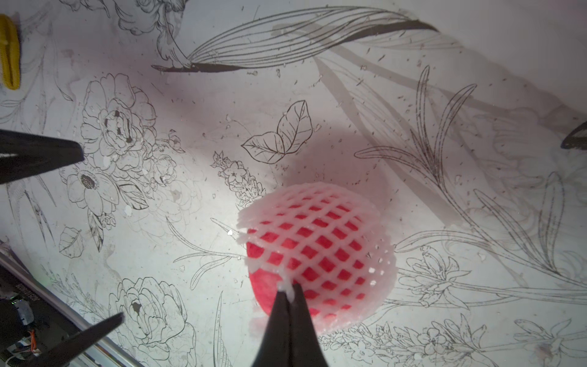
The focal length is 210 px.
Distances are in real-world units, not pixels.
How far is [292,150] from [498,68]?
14.2 centimetres

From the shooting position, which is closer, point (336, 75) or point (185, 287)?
point (336, 75)

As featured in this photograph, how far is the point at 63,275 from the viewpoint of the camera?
0.286 meters

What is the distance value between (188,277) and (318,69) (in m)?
0.230

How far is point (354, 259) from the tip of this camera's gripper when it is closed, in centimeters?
3.7

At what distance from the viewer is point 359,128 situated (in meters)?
0.157

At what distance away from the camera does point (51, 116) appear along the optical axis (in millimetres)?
248

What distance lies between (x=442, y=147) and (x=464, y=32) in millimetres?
68

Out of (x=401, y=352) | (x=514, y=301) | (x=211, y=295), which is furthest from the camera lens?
(x=211, y=295)

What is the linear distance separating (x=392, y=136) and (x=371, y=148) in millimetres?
16

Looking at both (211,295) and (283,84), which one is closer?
(283,84)

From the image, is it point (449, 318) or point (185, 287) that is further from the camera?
point (185, 287)

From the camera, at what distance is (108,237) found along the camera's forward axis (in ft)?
0.818

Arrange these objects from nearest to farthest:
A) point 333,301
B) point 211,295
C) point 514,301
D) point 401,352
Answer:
point 333,301
point 514,301
point 401,352
point 211,295

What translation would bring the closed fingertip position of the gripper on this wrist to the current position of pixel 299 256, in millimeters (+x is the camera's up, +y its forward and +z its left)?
(17, 1, -5)

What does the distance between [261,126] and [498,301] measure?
21.5 centimetres

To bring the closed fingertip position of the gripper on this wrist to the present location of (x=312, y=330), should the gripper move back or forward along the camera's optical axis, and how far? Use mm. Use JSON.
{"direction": "back", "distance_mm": 27}

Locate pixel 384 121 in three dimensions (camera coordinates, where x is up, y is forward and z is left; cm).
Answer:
(4.0, 15.2, -7.1)

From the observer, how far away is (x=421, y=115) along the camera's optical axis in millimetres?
145

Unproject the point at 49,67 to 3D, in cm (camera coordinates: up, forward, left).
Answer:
(12.1, 23.8, 27.5)

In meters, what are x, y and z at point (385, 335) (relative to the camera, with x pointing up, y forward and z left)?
(-0.121, 0.172, -0.082)

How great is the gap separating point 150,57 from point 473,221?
301 millimetres

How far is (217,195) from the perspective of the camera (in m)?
0.199

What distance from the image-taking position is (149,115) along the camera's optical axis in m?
0.208

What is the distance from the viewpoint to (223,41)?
17.7 cm

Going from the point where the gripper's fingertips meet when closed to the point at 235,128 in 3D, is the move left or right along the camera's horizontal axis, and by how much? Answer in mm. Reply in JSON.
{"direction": "left", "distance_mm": 47}

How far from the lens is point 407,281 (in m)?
0.162
